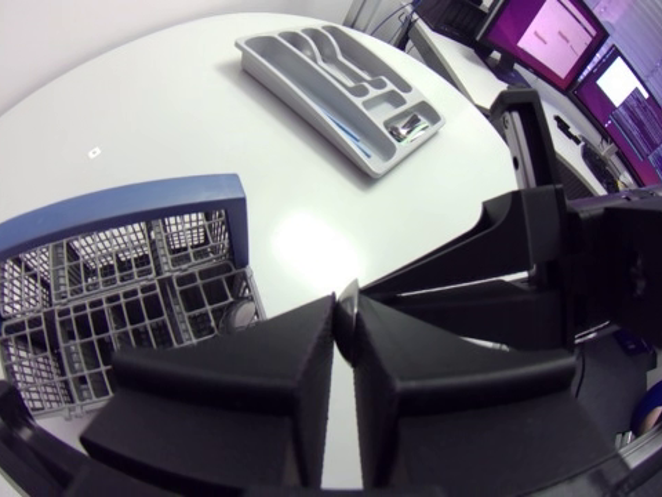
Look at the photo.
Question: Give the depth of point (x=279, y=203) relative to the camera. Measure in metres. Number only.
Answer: 0.399

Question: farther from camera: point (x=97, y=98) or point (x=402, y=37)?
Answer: point (x=402, y=37)

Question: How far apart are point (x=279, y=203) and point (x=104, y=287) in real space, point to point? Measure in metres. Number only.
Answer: 0.257

